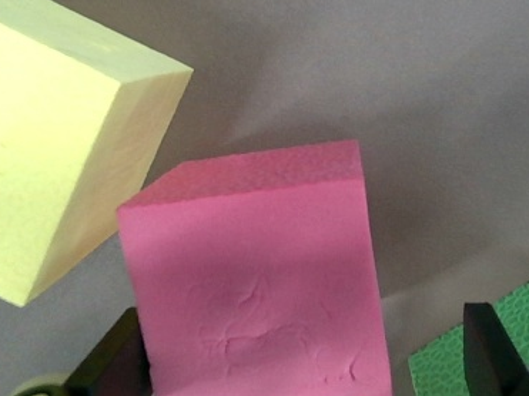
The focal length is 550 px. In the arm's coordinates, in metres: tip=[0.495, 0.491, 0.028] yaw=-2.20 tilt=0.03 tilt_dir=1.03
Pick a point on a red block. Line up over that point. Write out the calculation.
Red block: at (263, 288)
Spot straight below the gripper: (310, 316)
Offset right in the picture ≈ -0.008 m
Offset up in the picture ≈ 0.023 m
Picture right, in the arm's axes = (cos(yaw), sin(yaw)) = (cos(-2.20), sin(-2.20)) = (-0.589, -0.808)
Picture up, in the arm's axes = (-sin(yaw), cos(yaw)) = (0.808, -0.589)
Move = offset right × picture right + offset up × picture up = -0.008 × (-0.589, -0.808) + 0.023 × (0.808, -0.589) = (0.023, -0.007) m
Goal = tip + move = (0.495, 0.491) + (0.023, -0.007) = (0.518, 0.484) m
Distance to move = √(0.023² + (-0.007)²) = 0.024 m
Lined up to begin with (within 0.02 m)? 0.024 ≥ 0.02, so no
